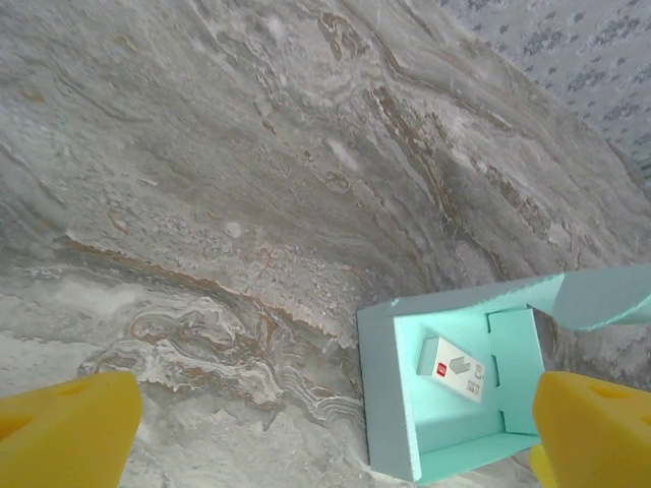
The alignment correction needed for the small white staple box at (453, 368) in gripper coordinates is 3 inches to the right and 5 inches down.
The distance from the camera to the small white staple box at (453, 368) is 12 inches.
